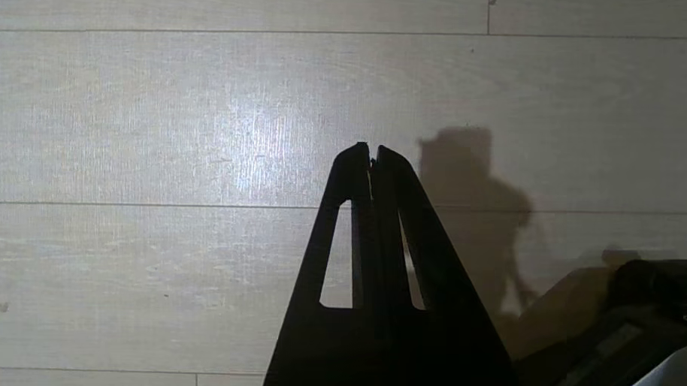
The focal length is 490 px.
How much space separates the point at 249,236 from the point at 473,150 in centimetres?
27.0

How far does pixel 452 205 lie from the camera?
1.831ft

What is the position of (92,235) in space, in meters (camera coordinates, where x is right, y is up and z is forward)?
(-0.289, -0.049, 0.555)

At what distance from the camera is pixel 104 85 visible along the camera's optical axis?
1.774ft

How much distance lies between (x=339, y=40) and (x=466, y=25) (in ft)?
0.465

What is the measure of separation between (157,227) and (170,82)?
166 mm

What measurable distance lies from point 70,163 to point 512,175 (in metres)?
0.504

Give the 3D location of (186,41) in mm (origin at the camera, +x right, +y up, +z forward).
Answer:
(-176, 170, 538)

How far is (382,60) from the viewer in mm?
543

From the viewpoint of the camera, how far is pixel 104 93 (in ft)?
1.776

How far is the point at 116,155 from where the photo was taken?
0.547 m

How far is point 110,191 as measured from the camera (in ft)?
1.806

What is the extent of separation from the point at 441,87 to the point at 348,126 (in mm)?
113

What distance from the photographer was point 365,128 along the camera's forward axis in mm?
549

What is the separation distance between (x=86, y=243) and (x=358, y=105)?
0.351 m

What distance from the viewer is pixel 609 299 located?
562 millimetres

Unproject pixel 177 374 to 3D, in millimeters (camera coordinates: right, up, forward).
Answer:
(-194, -212, 569)

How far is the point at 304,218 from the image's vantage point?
555mm
